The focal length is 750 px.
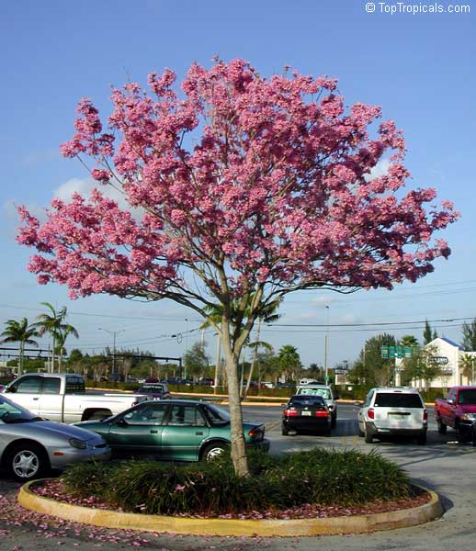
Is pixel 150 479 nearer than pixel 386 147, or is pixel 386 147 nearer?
pixel 150 479

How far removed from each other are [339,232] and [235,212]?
4.96 ft

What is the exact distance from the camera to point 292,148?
1141 centimetres

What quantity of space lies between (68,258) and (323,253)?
394 cm

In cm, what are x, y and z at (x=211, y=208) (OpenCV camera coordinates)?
(-38, -99, 1098)

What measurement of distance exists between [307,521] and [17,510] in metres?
3.90

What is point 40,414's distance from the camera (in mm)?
19656

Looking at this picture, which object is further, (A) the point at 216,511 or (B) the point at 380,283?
(B) the point at 380,283

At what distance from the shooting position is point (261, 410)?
41406mm

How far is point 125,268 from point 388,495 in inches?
201

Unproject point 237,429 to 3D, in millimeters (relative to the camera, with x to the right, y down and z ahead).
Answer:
(-7, 2248, 10977)

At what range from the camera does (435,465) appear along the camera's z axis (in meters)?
17.2

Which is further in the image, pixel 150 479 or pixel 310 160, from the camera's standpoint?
pixel 310 160

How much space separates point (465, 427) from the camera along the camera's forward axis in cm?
2347

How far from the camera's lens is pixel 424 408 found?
2244cm

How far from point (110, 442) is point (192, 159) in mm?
6618

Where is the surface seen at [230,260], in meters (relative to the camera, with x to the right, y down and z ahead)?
(-0.12, -0.23, 11.49)

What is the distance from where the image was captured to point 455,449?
21.5 meters

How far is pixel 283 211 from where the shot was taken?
37.7 ft

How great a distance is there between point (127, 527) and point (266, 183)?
511 cm

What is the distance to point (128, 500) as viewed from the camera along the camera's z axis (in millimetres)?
9500
